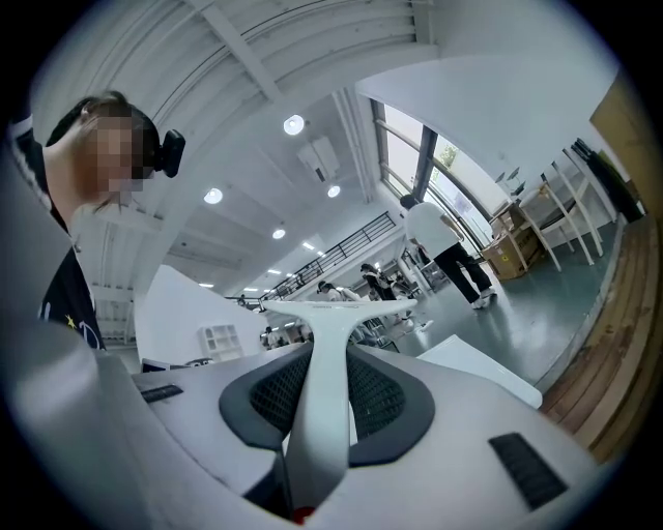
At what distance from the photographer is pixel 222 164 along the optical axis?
1106mm

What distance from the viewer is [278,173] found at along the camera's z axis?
4607 mm

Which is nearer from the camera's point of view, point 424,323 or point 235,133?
point 235,133

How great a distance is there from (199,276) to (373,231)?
8712 mm

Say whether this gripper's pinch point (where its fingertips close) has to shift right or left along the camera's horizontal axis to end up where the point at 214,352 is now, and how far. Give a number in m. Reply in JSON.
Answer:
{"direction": "left", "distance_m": 2.590}

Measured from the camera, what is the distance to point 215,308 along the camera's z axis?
3555mm

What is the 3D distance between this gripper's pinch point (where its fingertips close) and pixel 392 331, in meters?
3.262

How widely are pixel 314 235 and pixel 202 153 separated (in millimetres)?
6346

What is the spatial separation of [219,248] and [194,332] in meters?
4.478

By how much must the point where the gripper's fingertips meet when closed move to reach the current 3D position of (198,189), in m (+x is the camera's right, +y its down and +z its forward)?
(-1.303, -0.766, 1.054)

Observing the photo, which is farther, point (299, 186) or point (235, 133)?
point (299, 186)

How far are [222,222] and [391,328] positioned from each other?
21.306 ft

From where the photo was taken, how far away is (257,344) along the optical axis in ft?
13.455

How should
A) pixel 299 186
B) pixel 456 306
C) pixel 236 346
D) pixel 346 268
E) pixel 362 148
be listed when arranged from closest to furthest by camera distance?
pixel 456 306 → pixel 236 346 → pixel 362 148 → pixel 299 186 → pixel 346 268

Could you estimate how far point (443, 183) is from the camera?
276.1cm

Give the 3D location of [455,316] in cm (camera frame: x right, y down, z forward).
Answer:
(156.3, 68.2, 162.7)

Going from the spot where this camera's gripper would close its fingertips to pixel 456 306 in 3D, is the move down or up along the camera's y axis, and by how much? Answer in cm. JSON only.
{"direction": "down", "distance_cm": 59.4}

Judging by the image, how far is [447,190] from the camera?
2.811 m

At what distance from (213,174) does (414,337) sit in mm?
2977

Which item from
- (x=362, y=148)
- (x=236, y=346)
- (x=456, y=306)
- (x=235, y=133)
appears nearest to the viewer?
(x=235, y=133)

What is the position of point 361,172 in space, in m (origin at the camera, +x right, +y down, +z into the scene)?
(1.009, -3.210, 5.023)

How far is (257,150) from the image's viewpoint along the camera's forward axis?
3.642 m

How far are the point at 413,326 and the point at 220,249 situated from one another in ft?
24.897

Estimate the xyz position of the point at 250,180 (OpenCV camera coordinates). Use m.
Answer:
(-2.663, -2.664, 4.361)

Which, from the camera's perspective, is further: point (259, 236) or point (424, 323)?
point (259, 236)

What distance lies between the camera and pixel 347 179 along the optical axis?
5850 millimetres

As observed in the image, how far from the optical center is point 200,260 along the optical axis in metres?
5.871
